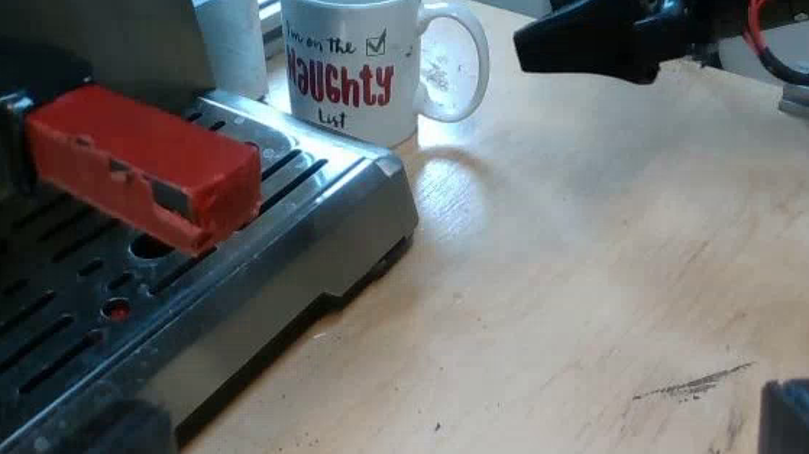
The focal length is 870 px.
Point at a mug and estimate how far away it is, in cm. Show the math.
Pixel: (353, 45)
Opposite edges: (290, 91), (444, 3)
Size in pixels = √((444 - 290)² + (91 - 3)²) = 177 px
True size ≈ 10.7 cm
Depth = focal length · true size / size in pixels = 870 · 10.7 / 177 = 52.6 cm
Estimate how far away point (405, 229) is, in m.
0.445
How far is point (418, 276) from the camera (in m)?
0.442
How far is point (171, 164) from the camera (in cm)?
17.0
